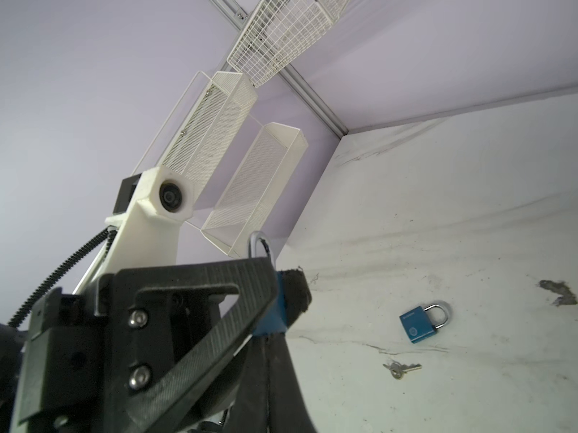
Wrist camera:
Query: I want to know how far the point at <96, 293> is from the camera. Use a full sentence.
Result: The point at <96, 293> lies at roughly 10.2 centimetres from the camera.
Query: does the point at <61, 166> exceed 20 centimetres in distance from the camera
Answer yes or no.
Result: yes
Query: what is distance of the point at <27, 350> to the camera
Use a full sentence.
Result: The distance between the camera and the point at <27, 350> comes out to 9.0 centimetres.
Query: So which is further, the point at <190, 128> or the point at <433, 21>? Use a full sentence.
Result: Comparing the point at <433, 21> and the point at <190, 128>, the more distant object is the point at <190, 128>.
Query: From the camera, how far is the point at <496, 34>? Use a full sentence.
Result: The distance between the camera and the point at <496, 34> comes out to 39.1 centimetres.
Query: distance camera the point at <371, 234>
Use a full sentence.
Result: The point at <371, 234> lies at roughly 51.9 centimetres from the camera.
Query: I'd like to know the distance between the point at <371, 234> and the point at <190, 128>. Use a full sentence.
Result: Between the point at <371, 234> and the point at <190, 128>, the distance is 47.7 centimetres.
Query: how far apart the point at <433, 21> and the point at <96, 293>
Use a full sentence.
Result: The 3D distance between the point at <433, 21> and the point at <96, 293> comes to 56.2 centimetres.
